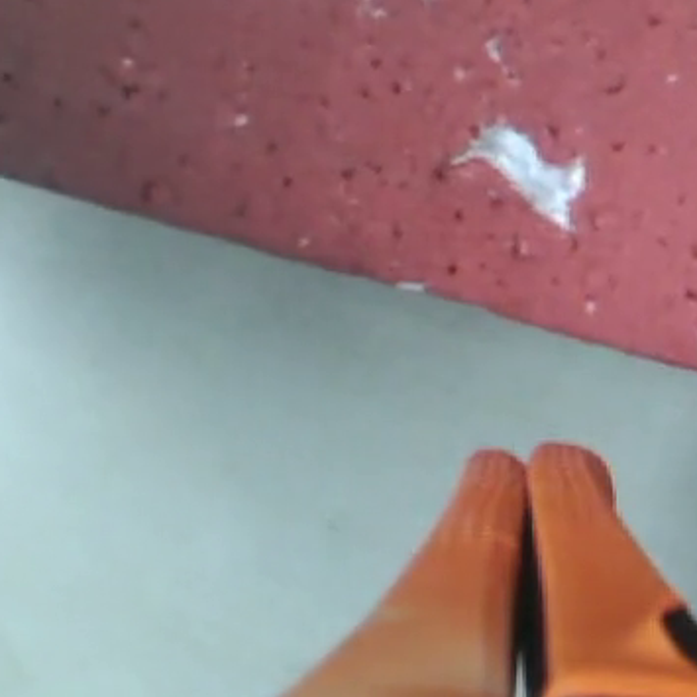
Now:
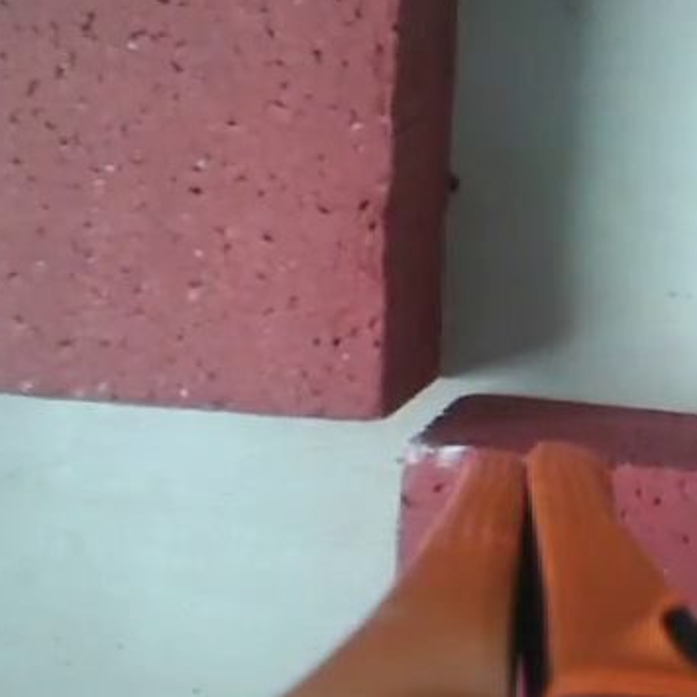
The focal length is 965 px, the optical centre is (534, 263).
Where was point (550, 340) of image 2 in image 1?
out of view
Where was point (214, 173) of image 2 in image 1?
out of view
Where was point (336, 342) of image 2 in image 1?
out of view
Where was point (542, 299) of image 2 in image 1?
out of view
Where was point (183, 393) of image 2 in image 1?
out of view
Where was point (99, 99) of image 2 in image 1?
out of view
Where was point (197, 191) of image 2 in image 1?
out of view
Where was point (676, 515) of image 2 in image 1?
out of view
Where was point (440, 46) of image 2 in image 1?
out of view
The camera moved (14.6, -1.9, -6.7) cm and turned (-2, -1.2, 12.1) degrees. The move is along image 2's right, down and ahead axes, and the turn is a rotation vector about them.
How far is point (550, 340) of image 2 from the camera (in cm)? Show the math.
In image 1: out of view, so can't triangulate
Depth ≈ 22.1 cm
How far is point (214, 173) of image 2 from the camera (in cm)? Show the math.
In image 1: out of view, so can't triangulate
Depth ≈ 18.0 cm
